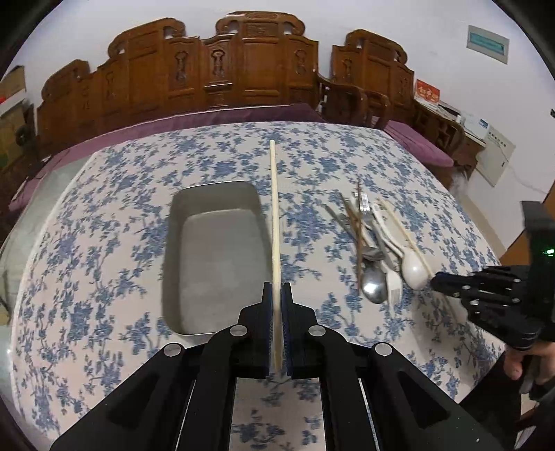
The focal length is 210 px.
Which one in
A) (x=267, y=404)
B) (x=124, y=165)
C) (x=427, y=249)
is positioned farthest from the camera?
(x=124, y=165)

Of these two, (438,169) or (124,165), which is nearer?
(124,165)

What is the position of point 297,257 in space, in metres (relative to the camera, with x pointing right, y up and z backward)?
(0.028, -0.029, -0.289)

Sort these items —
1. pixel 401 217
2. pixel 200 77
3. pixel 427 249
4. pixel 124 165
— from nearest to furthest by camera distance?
pixel 427 249 → pixel 401 217 → pixel 124 165 → pixel 200 77

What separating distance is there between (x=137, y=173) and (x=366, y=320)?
531 mm

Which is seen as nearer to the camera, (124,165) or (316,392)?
(316,392)

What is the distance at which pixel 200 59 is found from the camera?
33.40 inches

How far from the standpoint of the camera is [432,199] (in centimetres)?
42.0

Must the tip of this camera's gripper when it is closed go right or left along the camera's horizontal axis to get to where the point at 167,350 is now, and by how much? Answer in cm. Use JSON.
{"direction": "left", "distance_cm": 4.1}

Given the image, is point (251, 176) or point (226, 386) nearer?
point (226, 386)

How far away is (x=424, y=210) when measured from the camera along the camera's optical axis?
0.389 metres

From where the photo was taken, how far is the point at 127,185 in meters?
0.372

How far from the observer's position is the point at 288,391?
0.178 metres

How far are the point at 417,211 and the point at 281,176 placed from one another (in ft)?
0.974

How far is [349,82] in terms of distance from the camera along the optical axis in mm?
1075

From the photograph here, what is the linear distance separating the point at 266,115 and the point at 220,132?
53.9 cm

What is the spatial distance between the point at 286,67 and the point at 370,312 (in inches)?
52.07

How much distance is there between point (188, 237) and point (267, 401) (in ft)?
0.789

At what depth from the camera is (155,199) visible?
347 mm

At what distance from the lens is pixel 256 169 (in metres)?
0.423

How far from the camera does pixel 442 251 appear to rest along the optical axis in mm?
315

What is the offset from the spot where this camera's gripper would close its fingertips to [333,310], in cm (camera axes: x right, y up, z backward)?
(6.8, -5.5, -11.1)

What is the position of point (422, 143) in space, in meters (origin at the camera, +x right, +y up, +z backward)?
(0.845, 0.540, -0.945)

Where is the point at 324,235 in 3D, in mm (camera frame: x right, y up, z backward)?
(72, 2, -319)

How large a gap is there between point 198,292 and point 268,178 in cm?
25.3

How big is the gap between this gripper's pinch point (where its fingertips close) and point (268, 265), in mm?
146

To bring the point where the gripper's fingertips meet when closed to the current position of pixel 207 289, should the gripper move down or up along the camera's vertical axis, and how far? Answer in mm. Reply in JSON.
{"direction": "down", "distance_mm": 30}
